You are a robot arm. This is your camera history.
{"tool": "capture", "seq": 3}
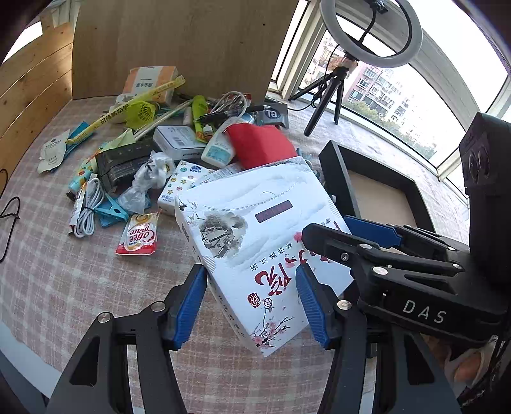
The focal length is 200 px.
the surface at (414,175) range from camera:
521 mm.
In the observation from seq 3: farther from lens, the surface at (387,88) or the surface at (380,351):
The surface at (387,88).
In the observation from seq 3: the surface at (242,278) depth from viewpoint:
109 mm.
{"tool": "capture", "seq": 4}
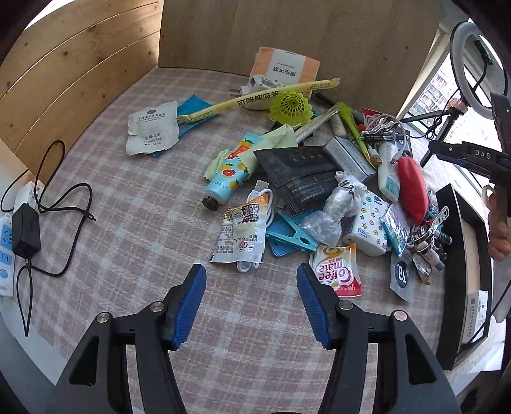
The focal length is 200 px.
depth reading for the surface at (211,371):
138 mm.
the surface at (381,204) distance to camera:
208 mm.
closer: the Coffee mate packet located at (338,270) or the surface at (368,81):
The Coffee mate packet located at (338,270).
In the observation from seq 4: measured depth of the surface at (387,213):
201 mm.
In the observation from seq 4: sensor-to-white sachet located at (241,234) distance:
177 mm.
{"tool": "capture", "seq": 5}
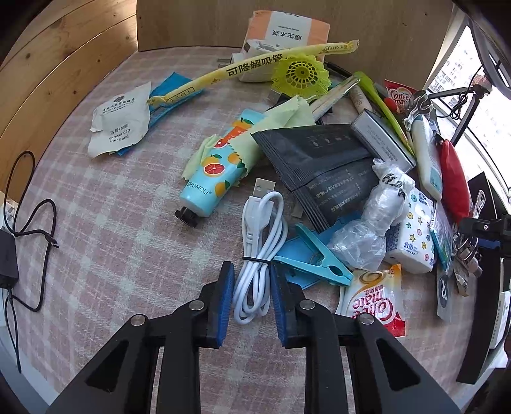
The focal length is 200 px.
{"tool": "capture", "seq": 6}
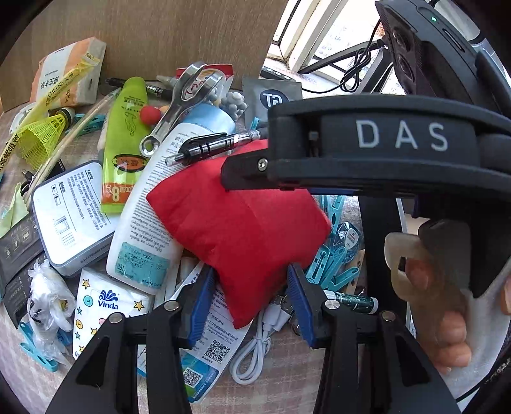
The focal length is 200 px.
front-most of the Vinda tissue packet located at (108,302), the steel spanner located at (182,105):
The Vinda tissue packet.
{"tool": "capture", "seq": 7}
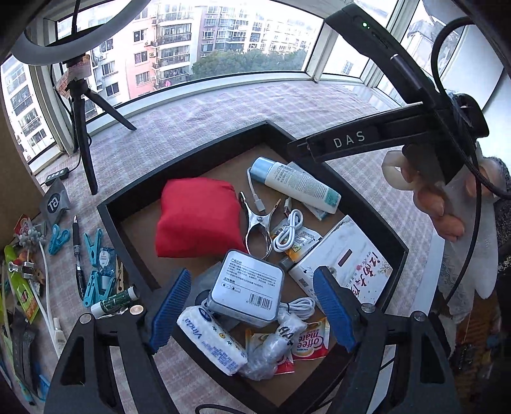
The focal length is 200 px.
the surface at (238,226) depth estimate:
224 mm.
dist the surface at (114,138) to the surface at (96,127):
72 mm.
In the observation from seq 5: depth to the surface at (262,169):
151 mm.
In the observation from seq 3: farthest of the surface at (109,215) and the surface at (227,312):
The surface at (109,215).
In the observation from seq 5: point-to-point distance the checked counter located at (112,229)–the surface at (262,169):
132 mm.
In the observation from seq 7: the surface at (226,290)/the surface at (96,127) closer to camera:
The surface at (226,290).
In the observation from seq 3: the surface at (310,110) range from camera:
483 mm.
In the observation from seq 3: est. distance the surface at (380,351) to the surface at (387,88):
720 mm.
